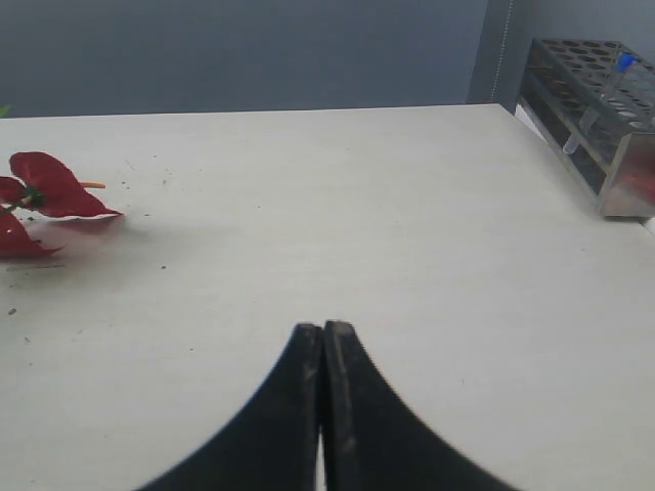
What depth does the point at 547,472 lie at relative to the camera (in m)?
0.268

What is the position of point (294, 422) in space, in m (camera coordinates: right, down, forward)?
(-0.005, 0.030, 0.075)

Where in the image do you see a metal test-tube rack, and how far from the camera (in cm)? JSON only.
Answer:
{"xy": [594, 114], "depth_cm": 47.8}

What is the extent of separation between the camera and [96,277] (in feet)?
1.256

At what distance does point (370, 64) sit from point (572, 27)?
324 mm

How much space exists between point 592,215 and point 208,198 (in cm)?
35.1

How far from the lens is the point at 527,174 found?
0.516 metres

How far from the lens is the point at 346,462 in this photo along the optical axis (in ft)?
0.212

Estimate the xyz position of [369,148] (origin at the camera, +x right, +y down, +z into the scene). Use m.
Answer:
(0.049, -0.082, 0.557)

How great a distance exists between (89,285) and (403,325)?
0.759ft

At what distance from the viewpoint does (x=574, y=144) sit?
0.504m

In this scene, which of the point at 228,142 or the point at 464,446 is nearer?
the point at 464,446

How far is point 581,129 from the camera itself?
48.9 centimetres

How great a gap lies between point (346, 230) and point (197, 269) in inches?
5.07

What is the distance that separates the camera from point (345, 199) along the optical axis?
0.474 m

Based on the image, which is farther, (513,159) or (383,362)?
(513,159)

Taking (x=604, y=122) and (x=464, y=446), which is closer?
(x=464, y=446)

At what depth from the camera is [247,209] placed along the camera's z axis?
460 mm

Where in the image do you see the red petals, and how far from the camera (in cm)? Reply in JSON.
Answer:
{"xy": [46, 189], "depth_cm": 40.4}
